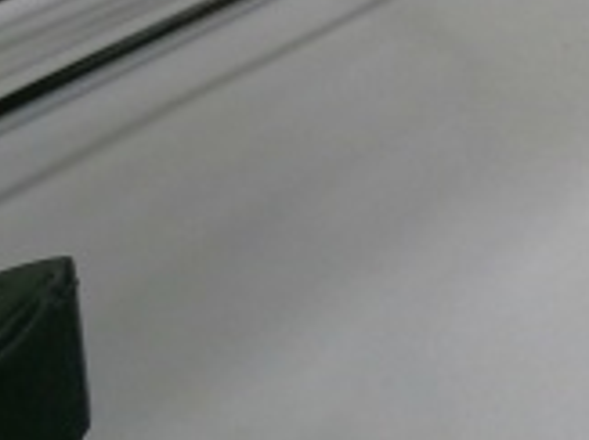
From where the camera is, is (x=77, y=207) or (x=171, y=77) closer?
(x=77, y=207)

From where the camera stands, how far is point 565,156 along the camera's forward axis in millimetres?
205

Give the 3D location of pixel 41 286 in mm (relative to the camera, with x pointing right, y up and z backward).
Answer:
(-29, -8, -90)

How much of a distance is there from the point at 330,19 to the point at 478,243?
0.089 m

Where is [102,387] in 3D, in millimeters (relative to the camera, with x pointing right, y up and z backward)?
(-39, -35, -162)

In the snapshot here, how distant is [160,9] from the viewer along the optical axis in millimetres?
238

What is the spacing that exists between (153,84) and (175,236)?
52 millimetres

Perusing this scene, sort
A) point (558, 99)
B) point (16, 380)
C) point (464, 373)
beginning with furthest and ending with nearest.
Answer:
point (558, 99), point (464, 373), point (16, 380)

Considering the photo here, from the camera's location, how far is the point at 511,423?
158mm

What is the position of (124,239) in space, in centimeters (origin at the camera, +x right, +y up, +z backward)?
(-3.9, -0.5, -18.5)

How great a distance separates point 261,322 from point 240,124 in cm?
6.1

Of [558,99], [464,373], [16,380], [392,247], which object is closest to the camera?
[16,380]

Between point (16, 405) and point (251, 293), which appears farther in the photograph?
point (251, 293)

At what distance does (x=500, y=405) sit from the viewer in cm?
16.1

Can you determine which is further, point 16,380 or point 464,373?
point 464,373

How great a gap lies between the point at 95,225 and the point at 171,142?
3.1 cm

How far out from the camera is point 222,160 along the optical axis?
0.661 ft

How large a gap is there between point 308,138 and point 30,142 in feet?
0.232

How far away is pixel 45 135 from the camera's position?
8.07 inches

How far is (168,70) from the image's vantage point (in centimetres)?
22.1

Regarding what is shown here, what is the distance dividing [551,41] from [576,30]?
11mm

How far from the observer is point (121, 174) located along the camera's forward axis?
19.7cm

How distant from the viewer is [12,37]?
228 mm
